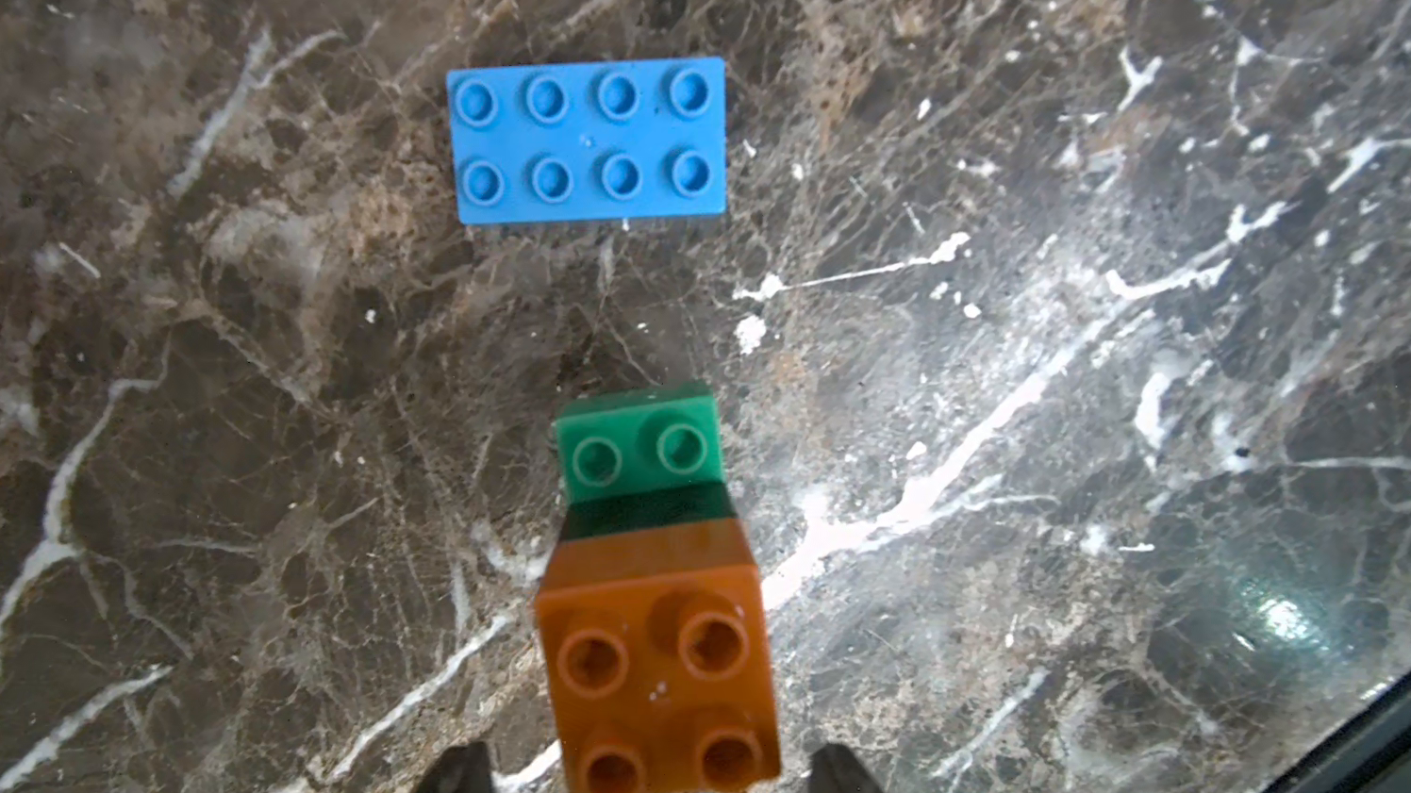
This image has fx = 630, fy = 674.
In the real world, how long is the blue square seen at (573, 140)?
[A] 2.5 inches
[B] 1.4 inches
A
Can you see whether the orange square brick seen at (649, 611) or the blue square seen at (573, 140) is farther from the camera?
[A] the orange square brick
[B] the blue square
B
